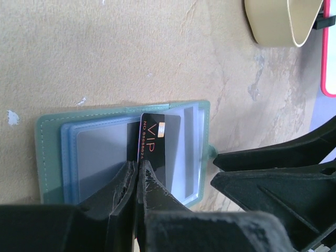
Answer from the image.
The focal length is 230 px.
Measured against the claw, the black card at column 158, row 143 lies right.
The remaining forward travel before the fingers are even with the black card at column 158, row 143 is 0.024m.
